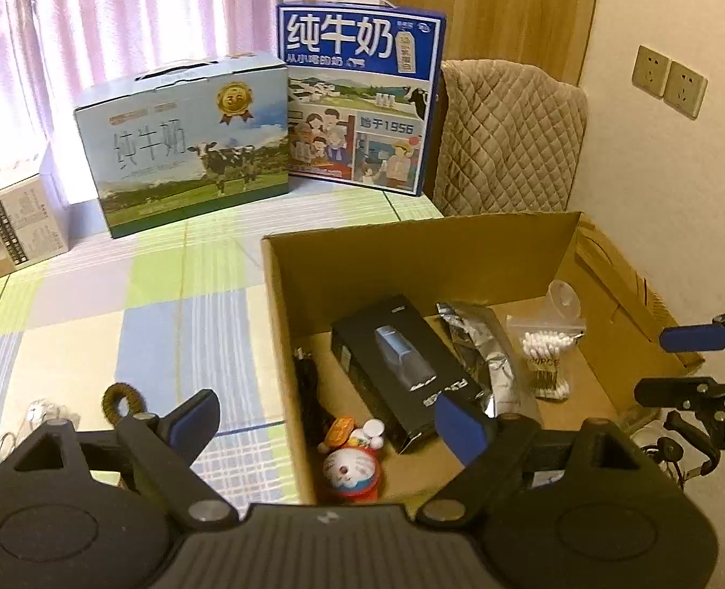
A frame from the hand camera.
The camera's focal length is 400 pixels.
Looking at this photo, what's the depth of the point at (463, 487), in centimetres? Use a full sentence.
The camera is separated from the point at (463, 487) by 6.8 centimetres.
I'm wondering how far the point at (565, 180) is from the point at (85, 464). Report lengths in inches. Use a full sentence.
A straight line from the point at (85, 464) to the point at (565, 180) would be 35.1 inches long.
